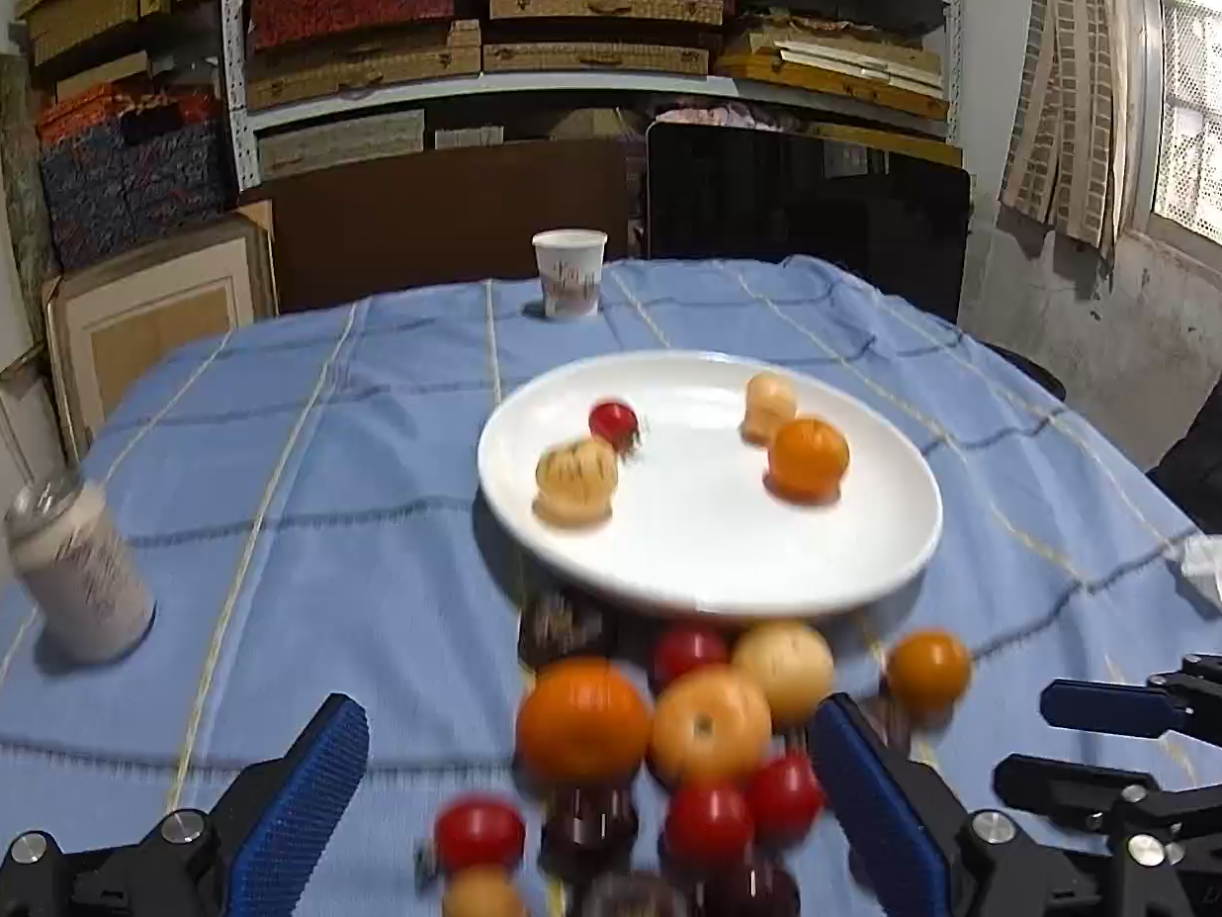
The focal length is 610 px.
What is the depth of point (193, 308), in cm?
108.5
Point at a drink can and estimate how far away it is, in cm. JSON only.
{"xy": [71, 555], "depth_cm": 20.7}
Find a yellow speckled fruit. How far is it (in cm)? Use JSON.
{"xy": [483, 908], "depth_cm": 15.2}
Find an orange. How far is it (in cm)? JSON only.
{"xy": [582, 725], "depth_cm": 19.1}
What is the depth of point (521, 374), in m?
0.480
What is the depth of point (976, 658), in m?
0.245
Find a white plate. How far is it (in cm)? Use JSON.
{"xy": [692, 537], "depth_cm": 30.8}
